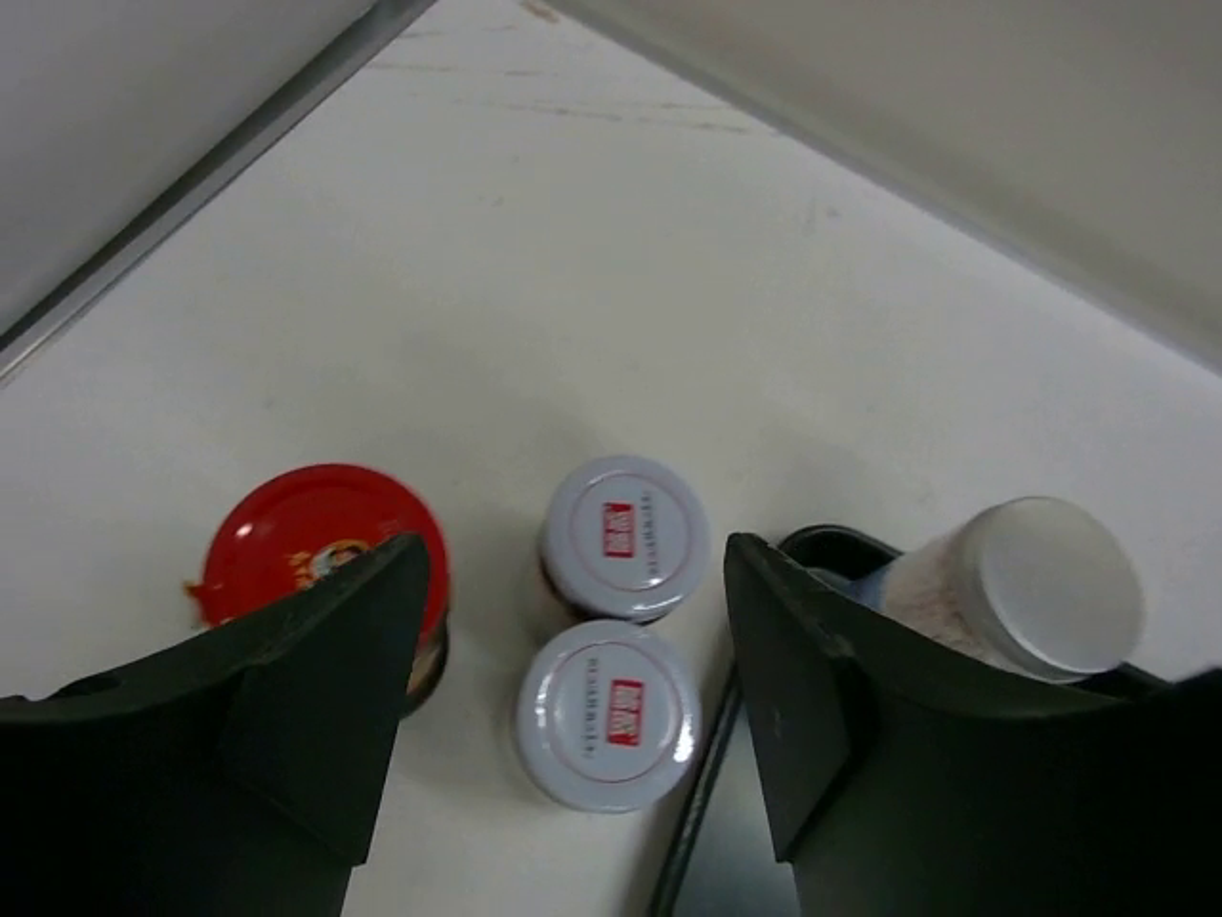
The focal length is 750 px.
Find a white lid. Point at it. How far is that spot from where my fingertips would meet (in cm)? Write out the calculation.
Where the fingertips would meet: at (573, 552), depth ≈ 14.9 cm
White lid: at (608, 705), depth ≈ 24.3 cm
Forward = object depth − fingertip depth = 24.3 − 14.9 = 9.4 cm
Right of the fingertips ≈ 0.8 cm
Down from the fingertips ≈ 6.1 cm
Straight-line distance = √(forward² + right² + down²) = √(9.4² + 0.8² + 6.1²) = 11.2 cm
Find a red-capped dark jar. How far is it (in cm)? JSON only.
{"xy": [316, 516], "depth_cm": 20.7}
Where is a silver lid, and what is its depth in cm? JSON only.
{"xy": [1051, 591], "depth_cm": 23.0}
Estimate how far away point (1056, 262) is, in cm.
51.5
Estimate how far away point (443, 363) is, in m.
0.390
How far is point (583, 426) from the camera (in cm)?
39.0
